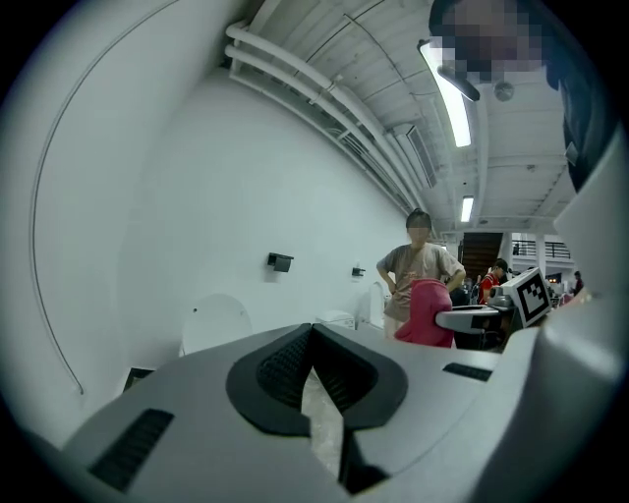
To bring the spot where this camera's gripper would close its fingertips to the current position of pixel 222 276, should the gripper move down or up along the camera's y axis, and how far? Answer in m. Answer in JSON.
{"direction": "down", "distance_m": 0.114}

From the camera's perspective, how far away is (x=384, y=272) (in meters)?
1.289

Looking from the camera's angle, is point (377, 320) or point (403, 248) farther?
point (377, 320)

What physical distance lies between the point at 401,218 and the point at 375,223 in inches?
49.47

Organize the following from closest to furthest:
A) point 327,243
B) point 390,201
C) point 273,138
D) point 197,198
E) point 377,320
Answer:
point 197,198 < point 273,138 < point 327,243 < point 377,320 < point 390,201

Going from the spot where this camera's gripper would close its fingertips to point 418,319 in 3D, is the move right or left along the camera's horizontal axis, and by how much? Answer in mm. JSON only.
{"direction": "right", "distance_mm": 171}

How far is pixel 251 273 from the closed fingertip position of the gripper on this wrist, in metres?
1.054

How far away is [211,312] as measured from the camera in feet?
2.110

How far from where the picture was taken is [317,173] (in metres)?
1.406

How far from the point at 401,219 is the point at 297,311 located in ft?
9.558

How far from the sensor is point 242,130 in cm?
91.4

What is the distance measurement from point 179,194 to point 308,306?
1386mm

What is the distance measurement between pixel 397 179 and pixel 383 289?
166.5 centimetres

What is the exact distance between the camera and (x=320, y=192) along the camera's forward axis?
1437 millimetres

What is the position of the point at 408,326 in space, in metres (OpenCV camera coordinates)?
(0.174, 0.134, 0.223)

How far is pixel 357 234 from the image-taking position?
1853mm

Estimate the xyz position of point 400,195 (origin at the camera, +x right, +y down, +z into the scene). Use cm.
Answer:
(169.3, -108.0, 248.5)

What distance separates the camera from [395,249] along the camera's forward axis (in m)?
1.248

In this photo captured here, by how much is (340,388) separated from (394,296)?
130.4 cm

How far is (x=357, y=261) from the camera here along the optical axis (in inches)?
73.64

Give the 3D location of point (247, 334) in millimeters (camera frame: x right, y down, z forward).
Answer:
(-358, 456, 721)

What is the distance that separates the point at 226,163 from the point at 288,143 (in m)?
0.613

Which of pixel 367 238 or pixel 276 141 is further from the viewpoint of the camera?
pixel 367 238

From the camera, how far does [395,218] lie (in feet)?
8.733

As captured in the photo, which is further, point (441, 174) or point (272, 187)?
point (441, 174)

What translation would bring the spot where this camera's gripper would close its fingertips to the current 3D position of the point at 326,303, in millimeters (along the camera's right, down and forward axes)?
(155, 502, 1451)

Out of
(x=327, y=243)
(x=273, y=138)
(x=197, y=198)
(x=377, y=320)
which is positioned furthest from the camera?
(x=377, y=320)
